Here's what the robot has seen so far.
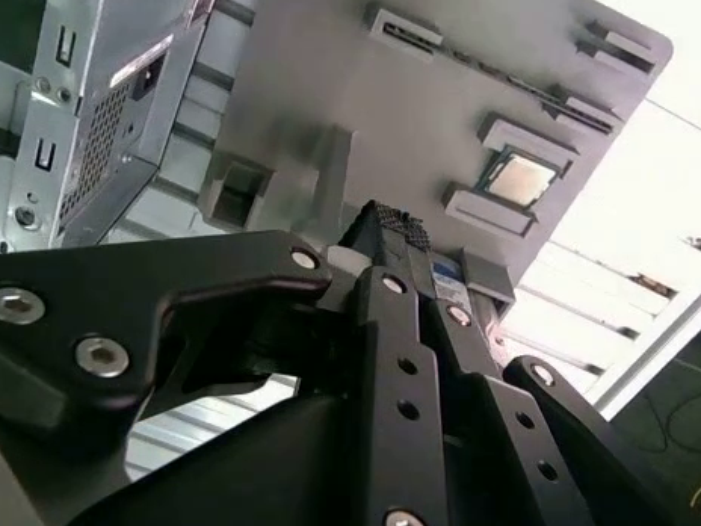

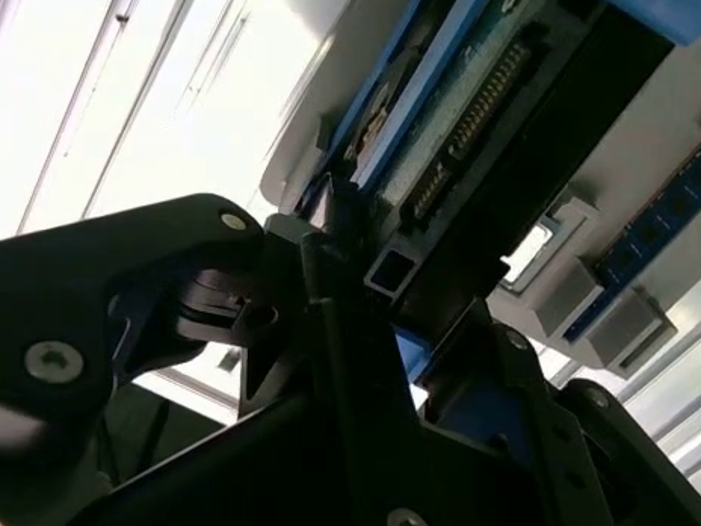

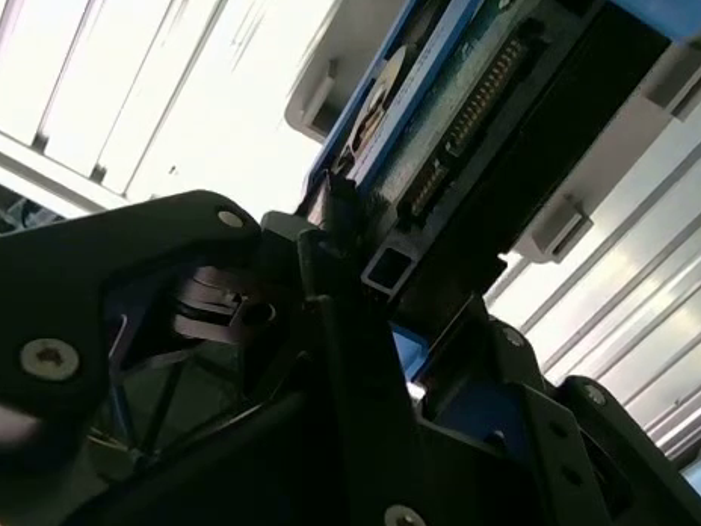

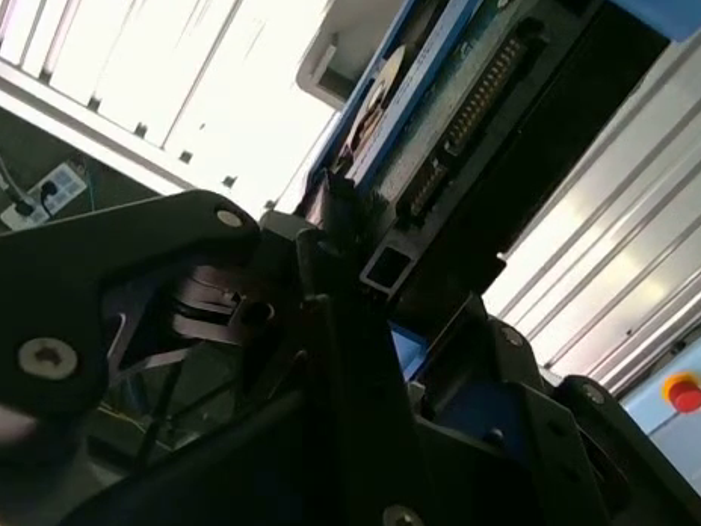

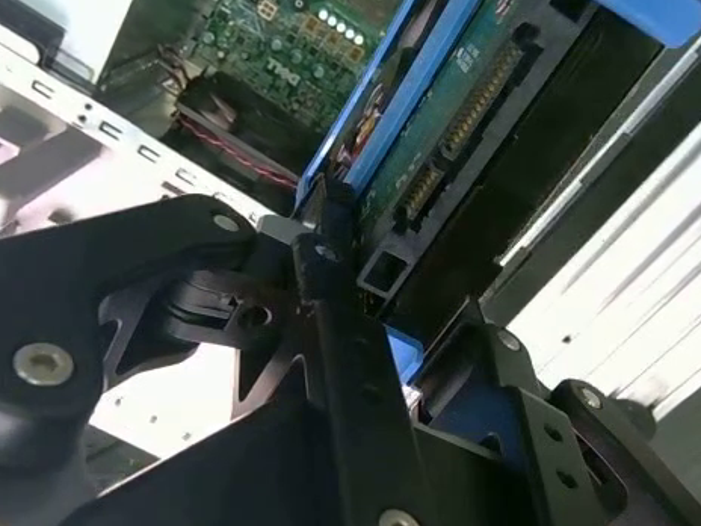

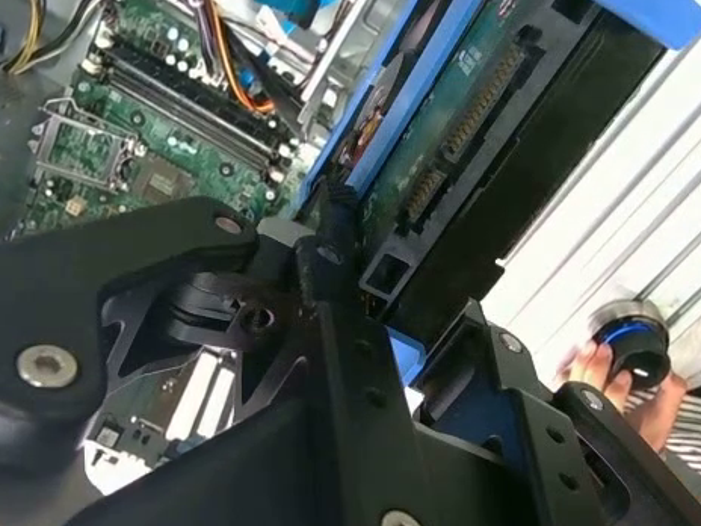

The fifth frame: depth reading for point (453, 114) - 117 mm
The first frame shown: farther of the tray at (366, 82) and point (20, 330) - the tray at (366, 82)
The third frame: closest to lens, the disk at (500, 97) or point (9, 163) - the disk at (500, 97)
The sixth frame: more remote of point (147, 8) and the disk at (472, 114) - point (147, 8)
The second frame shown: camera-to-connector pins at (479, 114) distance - 111 mm
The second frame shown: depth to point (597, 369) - 319 mm
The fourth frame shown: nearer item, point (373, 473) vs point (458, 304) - point (373, 473)
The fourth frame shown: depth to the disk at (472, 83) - 115 mm
